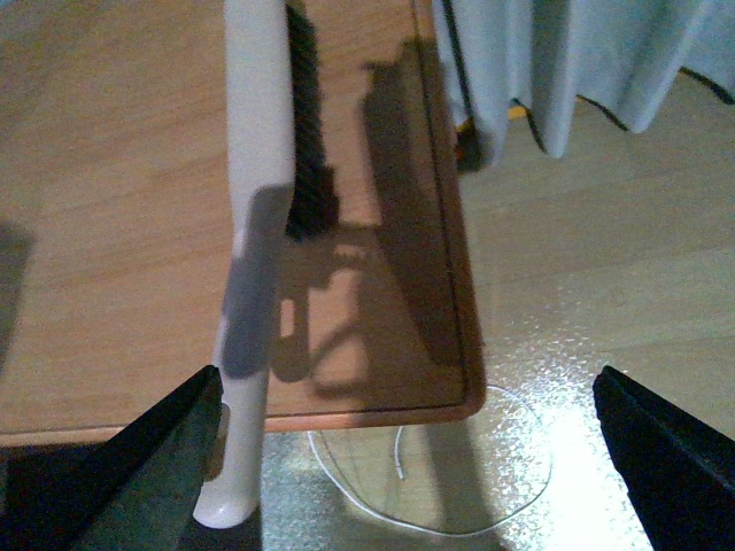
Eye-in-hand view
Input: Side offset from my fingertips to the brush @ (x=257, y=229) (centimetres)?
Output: Left by 6.0 cm.
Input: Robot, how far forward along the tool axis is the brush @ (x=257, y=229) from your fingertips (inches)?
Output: 4.8 in.
